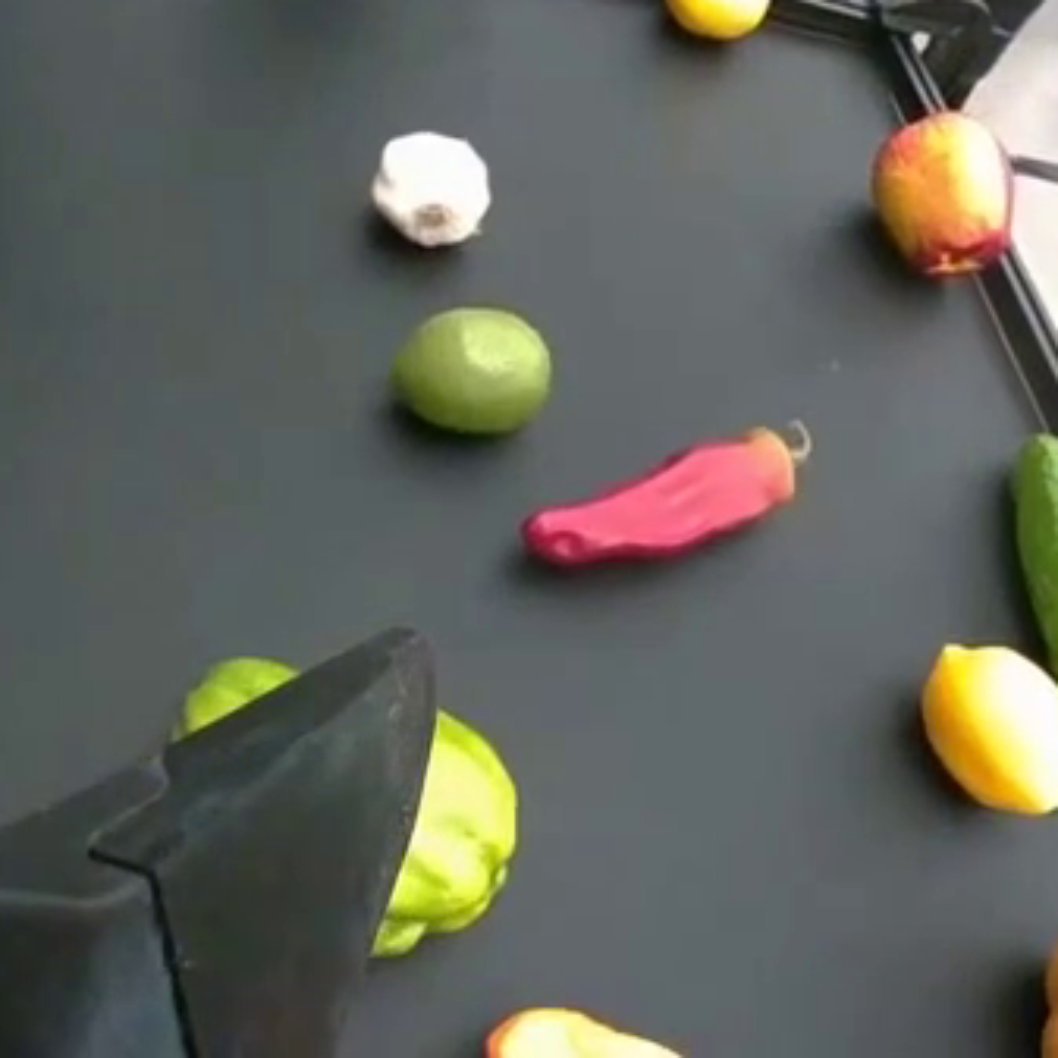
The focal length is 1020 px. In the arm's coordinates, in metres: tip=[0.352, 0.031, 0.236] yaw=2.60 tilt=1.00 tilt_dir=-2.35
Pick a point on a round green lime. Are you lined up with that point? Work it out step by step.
Round green lime: pixel (472, 365)
Spot straight below the gripper: (429, 1002)
Offset right in the image ≈ -0.019 m, ignoring height (the point only appears right of the landing spot because of the viewpoint)
Offset up in the image ≈ 0.207 m
Image right, in the arm's axes = (cos(yaw), sin(yaw)) = (cos(2.60), sin(2.60)) = (-0.857, 0.516)
Image up, in the arm's axes = (-sin(yaw), cos(yaw)) = (-0.516, -0.857)
Move = offset right × image right + offset up × image up = -0.019 × (-0.857, 0.516) + 0.207 × (-0.516, -0.857) = (-0.091, -0.187) m
New position = tip + move = (0.352, 0.031) + (-0.091, -0.187) = (0.261, -0.156) m
Distance to move = √((-0.091)² + (-0.187)²) = 0.208 m
Lined up (within 0.02 m)? 0.208 ≥ 0.02, so no
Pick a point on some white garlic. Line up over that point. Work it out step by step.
White garlic: pixel (431, 183)
Spot straight below the gripper: (429, 1002)
Offset right in the image ≈ -0.047 m
Offset up in the image ≈ 0.301 m
Image right, in the arm's axes = (cos(yaw), sin(yaw)) = (cos(2.60), sin(2.60)) = (-0.857, 0.516)
Image up, in the arm's axes = (-sin(yaw), cos(yaw)) = (-0.516, -0.857)
Move = offset right × image right + offset up × image up = -0.047 × (-0.857, 0.516) + 0.301 × (-0.516, -0.857) = (-0.115, -0.282) m
New position = tip + move = (0.352, 0.031) + (-0.115, -0.282) = (0.237, -0.251) m
Distance to move = √((-0.115)² + (-0.282)²) = 0.305 m
Lined up to begin with (within 0.02 m)? 0.305 ≥ 0.02, so no
